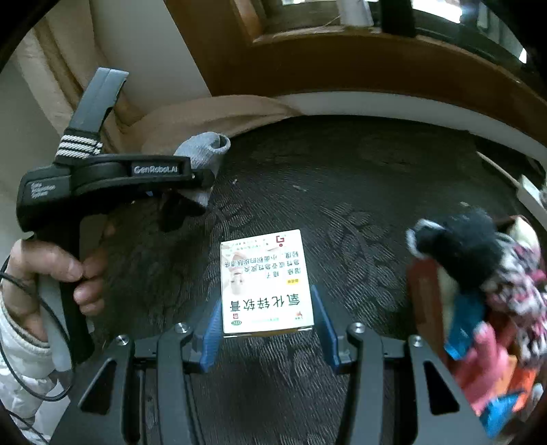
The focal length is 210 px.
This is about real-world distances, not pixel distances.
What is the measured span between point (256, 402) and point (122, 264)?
0.300m

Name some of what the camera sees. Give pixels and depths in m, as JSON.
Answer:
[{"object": "container", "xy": [423, 291], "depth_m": 0.133}, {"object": "white printed carton", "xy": [265, 284], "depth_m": 0.100}, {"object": "dark patterned carpet", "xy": [341, 192], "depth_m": 0.242}]

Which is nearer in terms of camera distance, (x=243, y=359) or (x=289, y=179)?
(x=243, y=359)

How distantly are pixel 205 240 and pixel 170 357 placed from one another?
0.216 m

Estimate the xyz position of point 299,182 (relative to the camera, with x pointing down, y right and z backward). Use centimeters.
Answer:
(-6.7, 4.0, -26.6)

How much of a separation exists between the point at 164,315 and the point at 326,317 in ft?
0.732

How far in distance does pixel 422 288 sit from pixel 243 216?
21.6 cm

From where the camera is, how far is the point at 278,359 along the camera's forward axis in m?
0.173

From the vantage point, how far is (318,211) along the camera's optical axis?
0.238m

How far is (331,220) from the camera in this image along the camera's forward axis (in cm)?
22.8

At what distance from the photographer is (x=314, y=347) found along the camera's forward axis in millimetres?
170

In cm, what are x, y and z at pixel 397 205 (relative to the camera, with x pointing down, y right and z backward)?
(-3.3, 15.0, -21.1)

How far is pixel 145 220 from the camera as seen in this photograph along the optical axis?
1.073 feet

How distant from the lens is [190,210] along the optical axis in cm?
19.7

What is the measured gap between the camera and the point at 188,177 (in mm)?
139

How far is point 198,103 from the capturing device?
0.322 metres

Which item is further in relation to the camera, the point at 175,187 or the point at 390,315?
the point at 390,315

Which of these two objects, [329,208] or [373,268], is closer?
[373,268]
